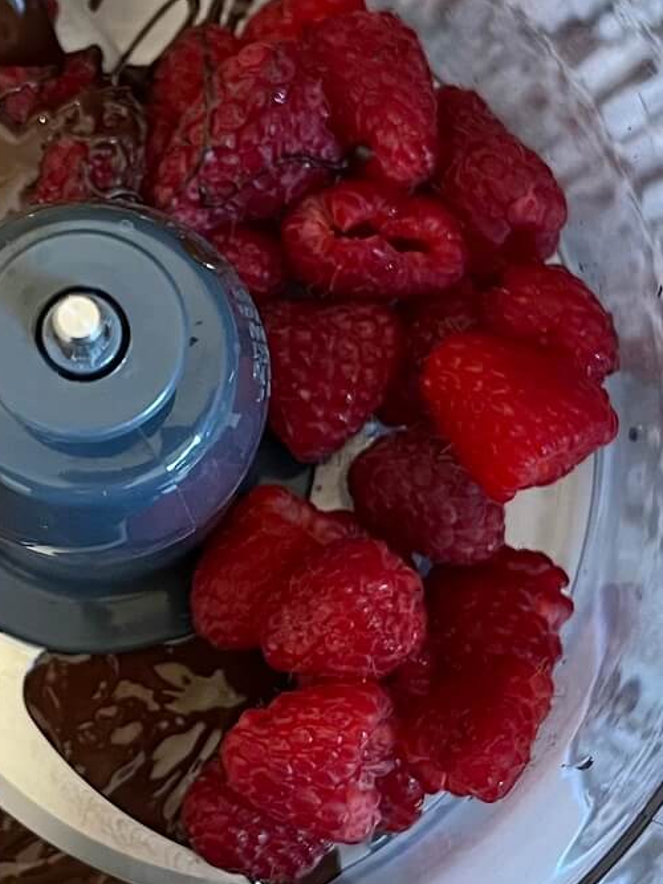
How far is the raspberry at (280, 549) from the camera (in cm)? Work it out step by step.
Edge pixels: (310, 502), (196, 634)
Physical size ≈ 2.2 cm
Size in the image = √((310 − 196)² + (634 − 502)²) = 174 px
Focal length ≈ 1880 px
Depth = focal length × physical size / size in the image = 1880 × 2.2 / 174 = 23.8 cm
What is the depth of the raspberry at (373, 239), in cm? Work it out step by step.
Edge pixels: (281, 233), (466, 247)
Physical size ≈ 2.3 cm
Size in the image = √((466 − 281)² + (247 − 233)²) = 186 px
Depth = focal length × physical size / size in the image = 1880 × 2.3 / 186 = 23.2 cm
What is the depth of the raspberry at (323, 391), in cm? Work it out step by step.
Edge pixels: (317, 299), (317, 464)
Physical size ≈ 2.1 cm
Size in the image = 464 − 299 = 165 px
Depth = focal length × physical size / size in the image = 1880 × 2.1 / 165 = 23.9 cm
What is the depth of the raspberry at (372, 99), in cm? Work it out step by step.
Edge pixels: (349, 12), (416, 189)
Physical size ≈ 2.4 cm
Size in the image = √((416 − 349)² + (189 − 12)²) = 189 px
Depth = focal length × physical size / size in the image = 1880 × 2.4 / 189 = 23.9 cm
